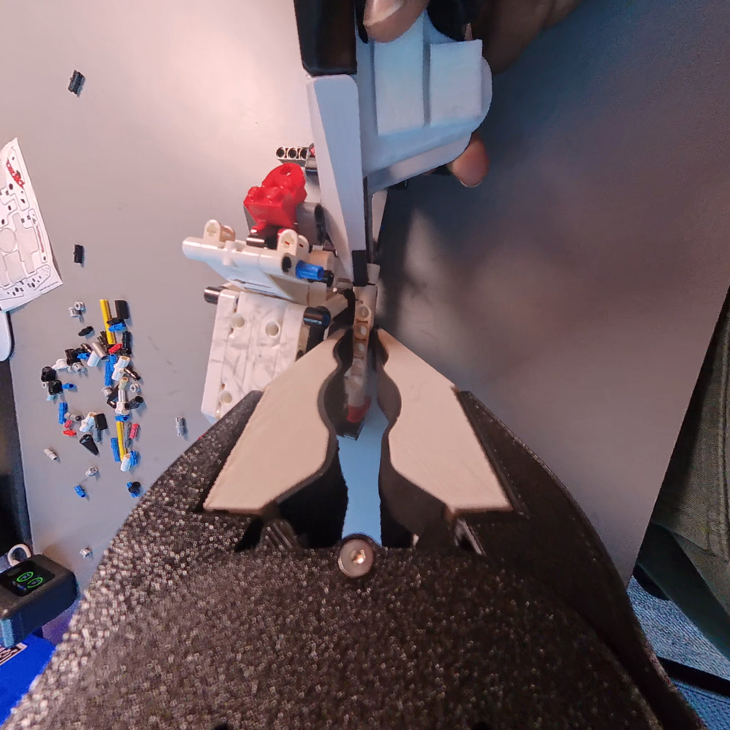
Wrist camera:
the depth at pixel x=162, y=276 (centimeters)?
~24.6 cm.
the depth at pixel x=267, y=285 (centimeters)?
~11.6 cm.
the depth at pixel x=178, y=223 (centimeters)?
~23.2 cm.
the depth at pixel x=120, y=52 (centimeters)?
~22.5 cm.
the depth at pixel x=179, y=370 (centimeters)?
~25.5 cm.
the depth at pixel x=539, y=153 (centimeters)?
~14.9 cm.
